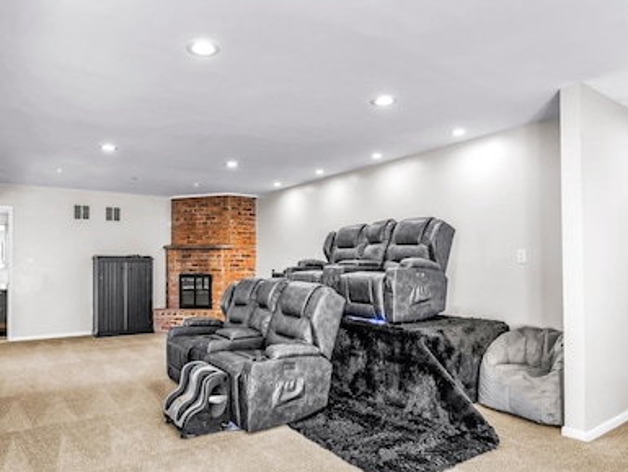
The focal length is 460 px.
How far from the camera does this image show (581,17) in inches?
101

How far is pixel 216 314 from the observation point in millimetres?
7762

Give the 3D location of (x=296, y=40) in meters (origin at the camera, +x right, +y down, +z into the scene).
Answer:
(-0.11, -1.08, 2.61)

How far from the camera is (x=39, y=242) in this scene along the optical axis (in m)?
6.94

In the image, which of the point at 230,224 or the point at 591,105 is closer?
the point at 591,105

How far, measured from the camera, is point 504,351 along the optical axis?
13.8 ft

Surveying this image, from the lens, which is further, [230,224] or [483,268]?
[230,224]

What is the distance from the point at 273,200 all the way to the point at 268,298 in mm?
3681

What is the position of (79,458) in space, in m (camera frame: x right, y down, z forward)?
(-1.49, 1.40, 2.73)

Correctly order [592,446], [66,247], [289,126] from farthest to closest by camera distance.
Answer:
[66,247] > [289,126] > [592,446]

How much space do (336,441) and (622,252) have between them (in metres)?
2.62

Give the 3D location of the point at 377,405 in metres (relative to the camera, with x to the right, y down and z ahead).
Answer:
(0.51, 1.42, 3.89)

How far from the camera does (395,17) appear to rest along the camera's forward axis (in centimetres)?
243

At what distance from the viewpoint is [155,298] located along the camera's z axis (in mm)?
8024

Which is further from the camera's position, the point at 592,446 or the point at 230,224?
the point at 230,224

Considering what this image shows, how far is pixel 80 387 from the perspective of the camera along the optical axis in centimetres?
425

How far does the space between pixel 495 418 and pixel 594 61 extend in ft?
8.55

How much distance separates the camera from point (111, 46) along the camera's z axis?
8.39ft

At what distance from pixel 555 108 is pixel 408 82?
1449mm

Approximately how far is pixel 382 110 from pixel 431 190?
1.70m

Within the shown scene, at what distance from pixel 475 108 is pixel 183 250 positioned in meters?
5.59

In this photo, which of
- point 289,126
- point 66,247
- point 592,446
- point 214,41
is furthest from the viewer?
point 66,247

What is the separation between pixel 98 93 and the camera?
3.23 meters
